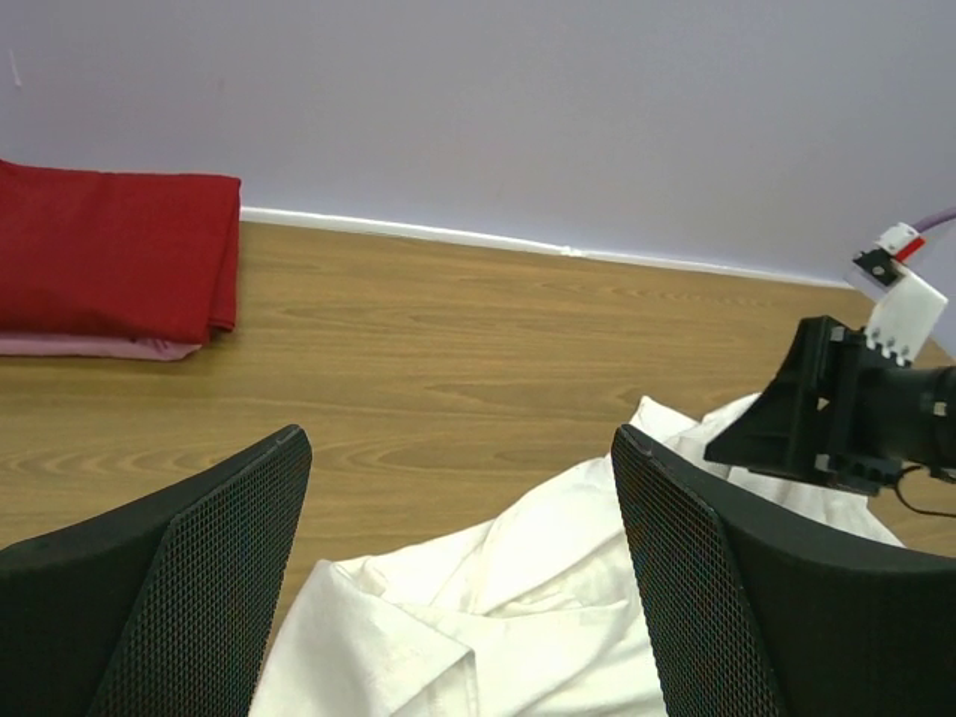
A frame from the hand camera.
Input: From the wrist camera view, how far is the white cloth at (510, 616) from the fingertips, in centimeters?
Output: 27.9
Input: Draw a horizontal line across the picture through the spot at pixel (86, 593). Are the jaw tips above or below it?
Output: above
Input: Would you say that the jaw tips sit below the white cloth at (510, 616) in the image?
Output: no
